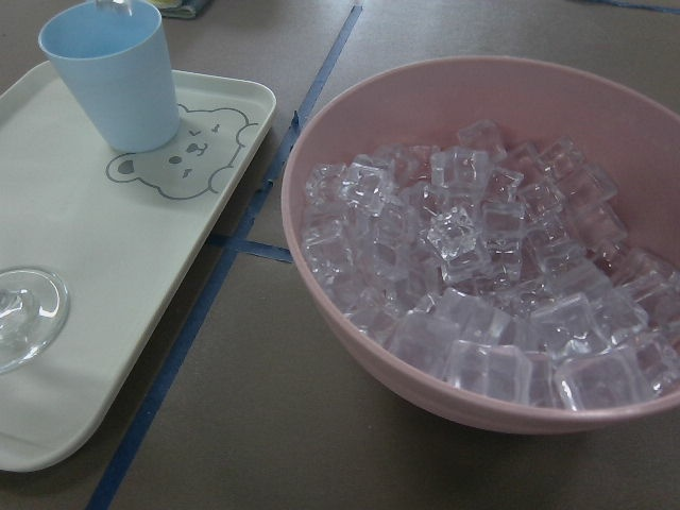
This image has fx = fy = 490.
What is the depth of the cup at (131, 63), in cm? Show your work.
Physical size ≈ 7.1 cm
Edge pixels: (77, 101), (165, 41)
Apparent size = √((165 - 77)² + (101 - 41)²) = 107 px
Distance from the camera = focal length · physical size / apparent size = 490 · 7.1 / 107 = 32.5 cm
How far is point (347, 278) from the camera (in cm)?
21.1
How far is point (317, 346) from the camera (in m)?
0.271
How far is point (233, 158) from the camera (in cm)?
36.3
